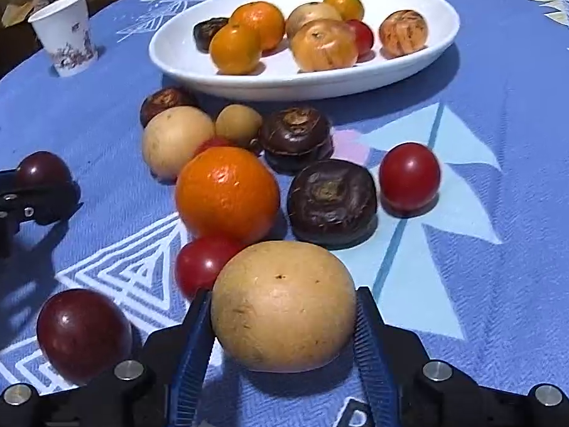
distance from camera to the large tan fruit = 10.4cm.
the large tan fruit width, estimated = 4.3cm.
